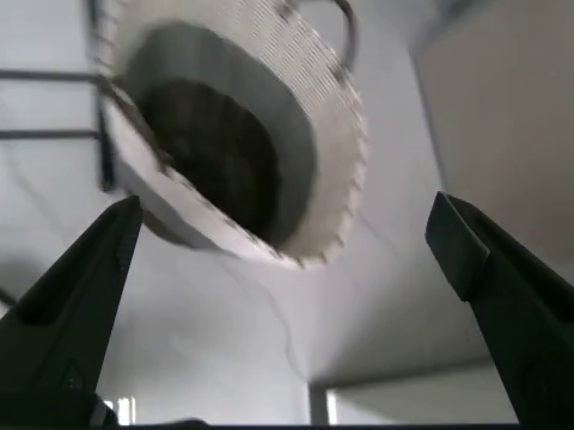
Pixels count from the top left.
- Is the spot at (353, 141) further away from the camera than the spot at (17, 233)?
- No.
- I'd like the distance from the camera to the spot at (182, 350).
- From the viewpoint of this photo, the spot at (182, 350) is 841 mm away.
- Depth estimate for the spot at (139, 315), please.
- The scene depth at the spot at (139, 315) is 820 mm.
- Compute the norm of the vector from the spot at (141, 47) to the spot at (353, 141).
- The estimated distance from the spot at (353, 141) to the spot at (141, 47) is 395 mm.
- I'm checking: the spot at (175, 208) further than 1000 mm from the camera?
- No.
- Is the spot at (141, 47) in front of the spot at (104, 61), as seen from the camera?
- No.
- Please give distance of the spot at (104, 61) from the spot at (17, 233).
- The distance separating the spot at (104, 61) and the spot at (17, 233) is roughly 502 mm.
